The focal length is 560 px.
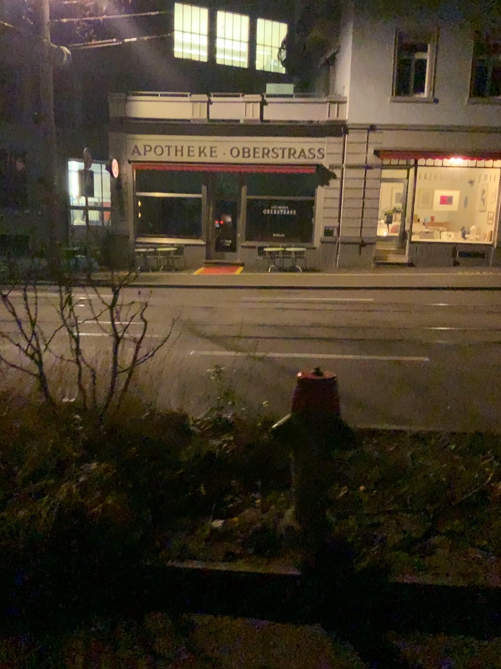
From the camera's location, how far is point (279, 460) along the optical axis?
2.96 metres

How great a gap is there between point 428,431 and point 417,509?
2.98ft

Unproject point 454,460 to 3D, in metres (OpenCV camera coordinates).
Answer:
(1.16, 0.75, 3.14)

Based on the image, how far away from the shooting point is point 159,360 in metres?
3.53

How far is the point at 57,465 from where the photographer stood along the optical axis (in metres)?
2.92

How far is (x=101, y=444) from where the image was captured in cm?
301

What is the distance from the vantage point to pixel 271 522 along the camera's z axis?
2.55 m

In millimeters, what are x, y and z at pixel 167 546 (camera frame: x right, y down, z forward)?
(-363, 962, 2447)

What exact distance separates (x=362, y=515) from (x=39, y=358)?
1839 millimetres

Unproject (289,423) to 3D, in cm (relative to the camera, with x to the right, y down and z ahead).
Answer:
(17, 41, 240)

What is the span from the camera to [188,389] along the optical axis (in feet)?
11.4

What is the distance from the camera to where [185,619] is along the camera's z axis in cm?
213

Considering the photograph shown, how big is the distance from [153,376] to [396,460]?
1.55m

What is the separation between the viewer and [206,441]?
3234 millimetres

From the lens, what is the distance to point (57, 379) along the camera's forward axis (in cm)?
334
